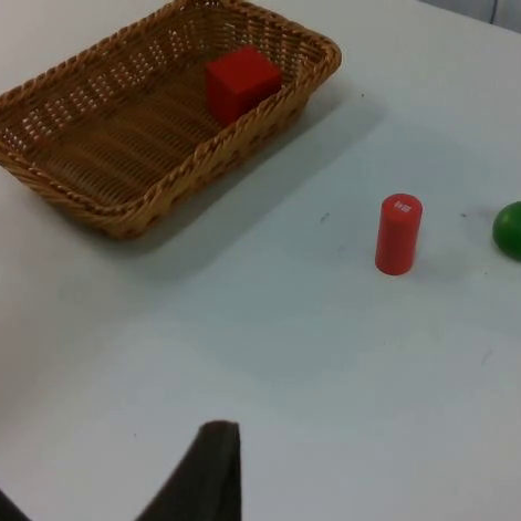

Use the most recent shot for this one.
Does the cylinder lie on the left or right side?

Right.

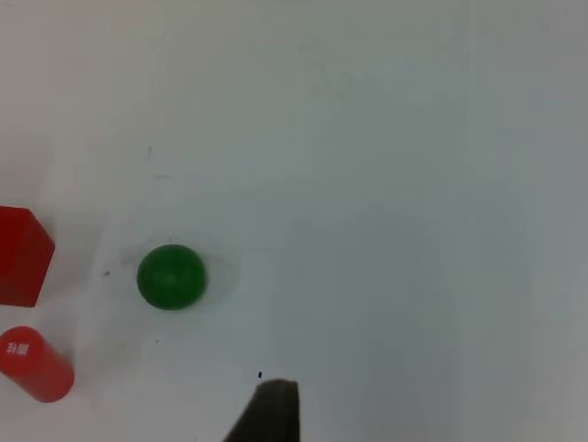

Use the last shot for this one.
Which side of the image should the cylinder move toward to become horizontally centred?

Right.

